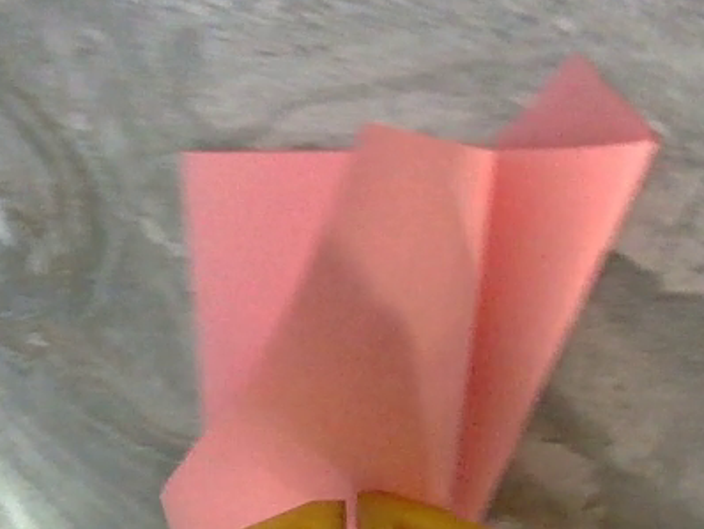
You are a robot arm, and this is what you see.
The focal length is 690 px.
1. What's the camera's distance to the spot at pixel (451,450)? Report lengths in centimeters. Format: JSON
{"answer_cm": 9.4}
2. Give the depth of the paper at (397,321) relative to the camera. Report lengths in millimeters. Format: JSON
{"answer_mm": 96}
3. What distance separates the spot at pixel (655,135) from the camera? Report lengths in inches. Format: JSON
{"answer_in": 3.0}
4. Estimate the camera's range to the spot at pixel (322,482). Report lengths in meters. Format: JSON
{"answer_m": 0.109}
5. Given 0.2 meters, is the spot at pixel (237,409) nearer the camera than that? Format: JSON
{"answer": true}
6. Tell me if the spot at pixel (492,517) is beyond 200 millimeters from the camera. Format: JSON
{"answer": false}
